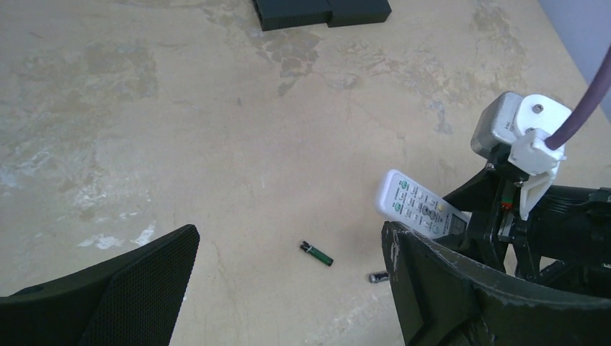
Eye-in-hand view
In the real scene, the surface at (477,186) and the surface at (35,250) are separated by 43.6 centimetres, point to point.
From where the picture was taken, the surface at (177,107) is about 37.3 centimetres away.
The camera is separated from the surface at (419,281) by 10.3 centimetres.
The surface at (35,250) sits 30.3 centimetres from the camera.
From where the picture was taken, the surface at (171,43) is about 39.2 centimetres away.
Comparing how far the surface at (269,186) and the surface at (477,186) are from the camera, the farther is the surface at (269,186).
